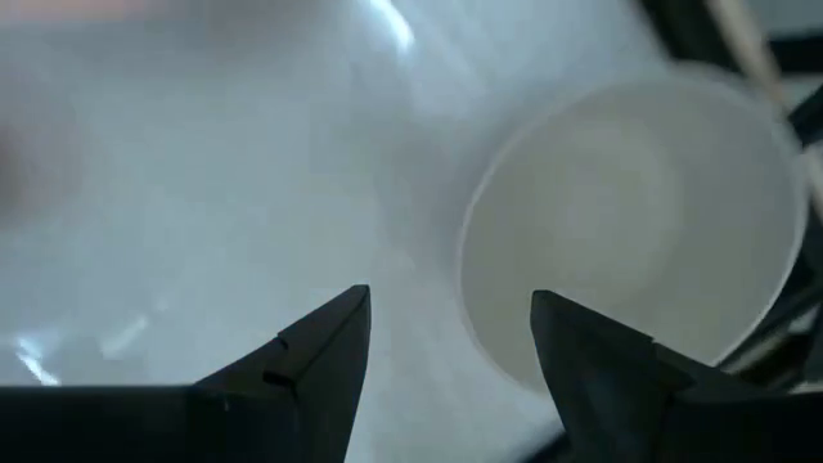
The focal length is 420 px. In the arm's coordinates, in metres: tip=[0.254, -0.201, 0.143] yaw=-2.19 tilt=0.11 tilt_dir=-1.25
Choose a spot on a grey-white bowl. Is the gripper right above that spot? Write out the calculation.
Grey-white bowl: at (632, 257)
Going straight down, the gripper lands at: (415, 200)
Offset right in the picture ≈ 0.124 m
Offset up in the picture ≈ -0.031 m
Picture right, in the arm's axes = (cos(yaw), sin(yaw)) = (cos(-2.19), sin(-2.19)) = (-0.580, -0.814)
Picture up, in the arm's axes = (-sin(yaw), cos(yaw)) = (0.814, -0.580)
Move = offset right * picture right + offset up * picture up = 0.124 * (-0.580, -0.814) + (-0.031) * (0.814, -0.580) = (-0.097, -0.083) m
Goal = tip + move = (0.254, -0.201) + (-0.097, -0.083) = (0.157, -0.284) m
Length of the move = sqrt((-0.097)^2 + (-0.083)^2) = 0.128 m
Lined up (within 0.02 m)? 0.128 >= 0.02, so no
